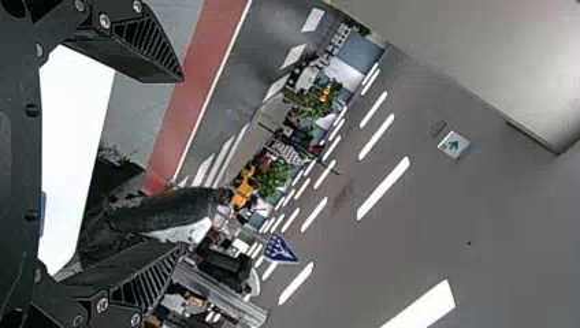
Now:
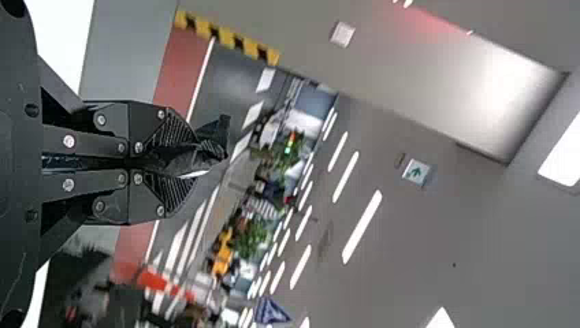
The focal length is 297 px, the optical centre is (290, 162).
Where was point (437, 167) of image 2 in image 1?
[475, 143]
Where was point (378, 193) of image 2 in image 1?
[406, 160]
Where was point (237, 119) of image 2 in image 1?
[278, 59]
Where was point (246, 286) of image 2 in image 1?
[260, 221]
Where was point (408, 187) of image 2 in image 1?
[441, 158]
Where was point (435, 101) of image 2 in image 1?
[498, 72]
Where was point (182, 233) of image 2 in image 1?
[208, 163]
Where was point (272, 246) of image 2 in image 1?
[290, 190]
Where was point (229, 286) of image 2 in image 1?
[244, 218]
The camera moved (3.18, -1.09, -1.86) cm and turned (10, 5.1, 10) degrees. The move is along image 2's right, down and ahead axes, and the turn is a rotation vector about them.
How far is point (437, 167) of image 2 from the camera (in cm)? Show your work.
In image 1: (475, 143)
Lens distortion: small
With the camera's turn undone = (475, 143) rotated by (-10, -5.1, -10) degrees = (438, 166)
Disparity in x = 438 - 437 = 1 px, too small to triangulate
Estimated depth: about 311.6 cm
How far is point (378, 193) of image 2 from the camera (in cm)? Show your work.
In image 1: (406, 160)
Lens distortion: small
With the camera's turn undone = (406, 160) rotated by (-10, -5.1, -10) degrees = (380, 194)
Disparity in x = 380 - 378 = 2 px, too small to triangulate
Estimated depth: about 437.1 cm
